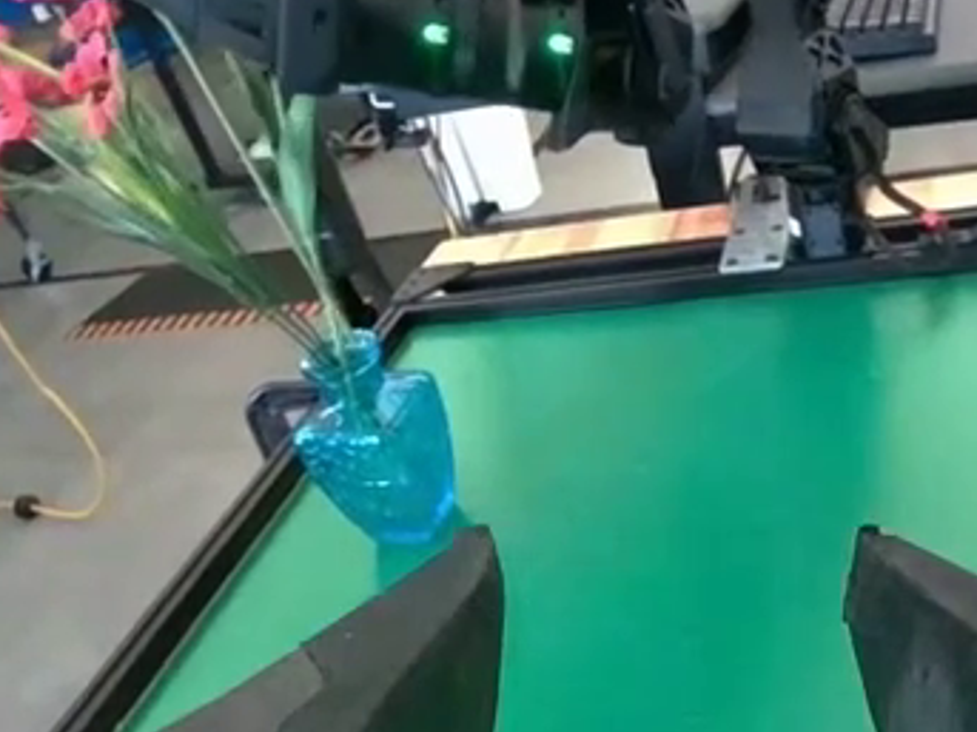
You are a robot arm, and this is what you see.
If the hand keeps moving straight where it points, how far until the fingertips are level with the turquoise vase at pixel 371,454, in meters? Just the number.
0.379
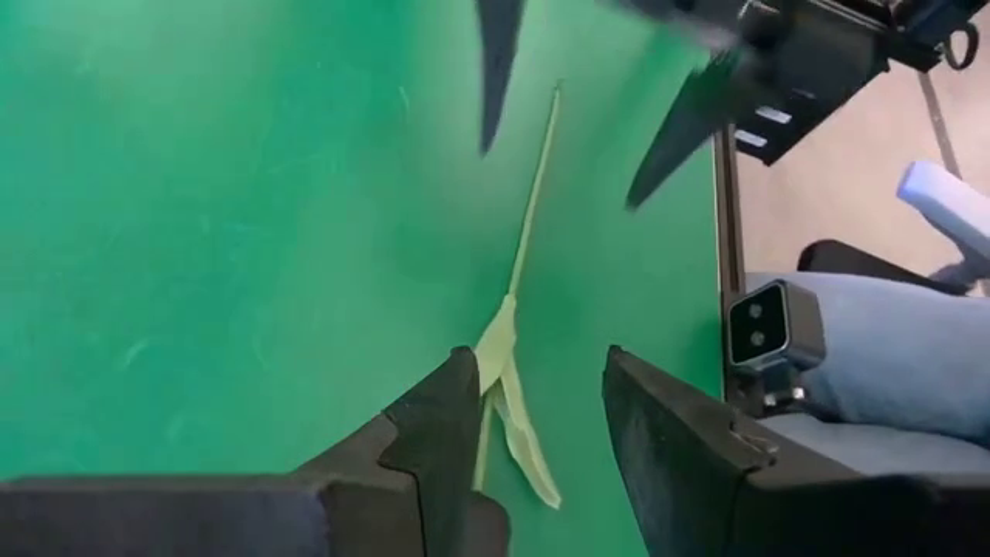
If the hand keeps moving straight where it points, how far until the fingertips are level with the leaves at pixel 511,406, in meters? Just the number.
0.128
